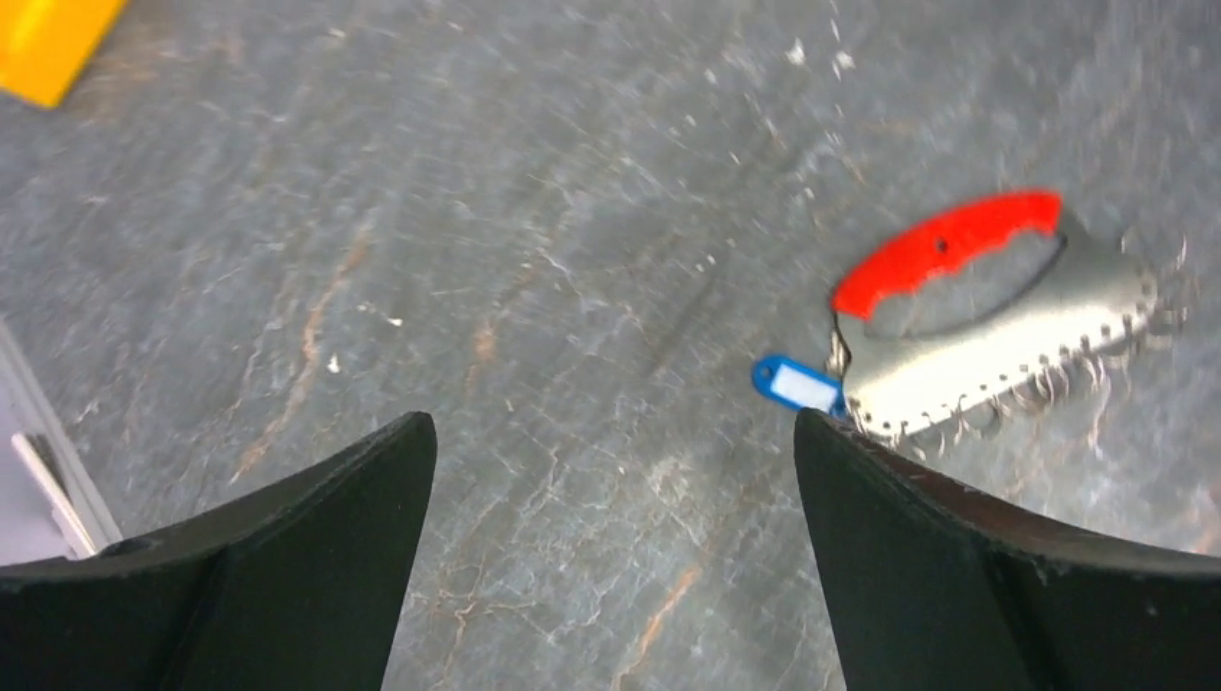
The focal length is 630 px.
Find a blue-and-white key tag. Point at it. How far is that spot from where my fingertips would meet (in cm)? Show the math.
Where the fingertips would meet: pixel (612, 425), depth ≈ 14.9 cm
Blue-and-white key tag: pixel (796, 385), depth ≈ 31.6 cm
Ahead = object depth - fingertip depth = 31.6 - 14.9 = 16.7 cm
Right of the fingertips ≈ 9.2 cm
Down from the fingertips ≈ 0.0 cm
Total distance = √(ahead² + right² + down²) = √(16.7² + 9.2² + 0.0²) = 19.1 cm
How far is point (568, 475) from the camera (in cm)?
33.9
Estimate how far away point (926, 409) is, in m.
0.306
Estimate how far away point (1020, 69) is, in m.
0.307
